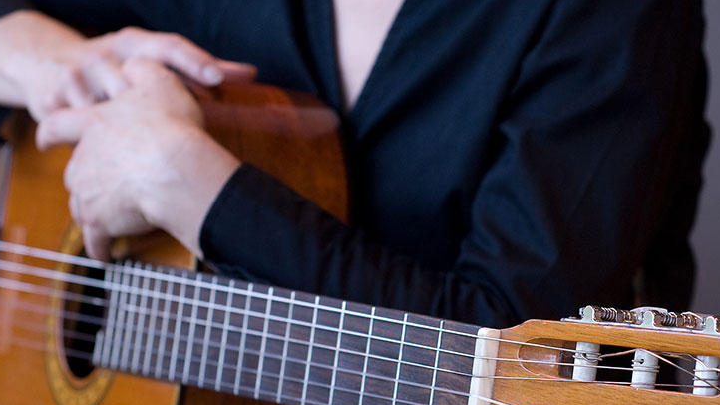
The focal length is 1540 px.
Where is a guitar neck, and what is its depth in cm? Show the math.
Pixel: (286, 349)
Edges: (107, 313), (466, 385)
Apparent size = √((466 − 107)² + (385 − 313)²) = 366 px
Actual size ≈ 18.3 cm
Depth = focal length × actual size ÷ apparent size = 1540 × 18.3 ÷ 366 = 77.0 cm
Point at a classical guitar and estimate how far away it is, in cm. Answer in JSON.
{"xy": [272, 366], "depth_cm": 77.8}
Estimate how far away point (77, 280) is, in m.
0.915
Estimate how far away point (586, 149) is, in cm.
78.0
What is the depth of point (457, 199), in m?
0.832
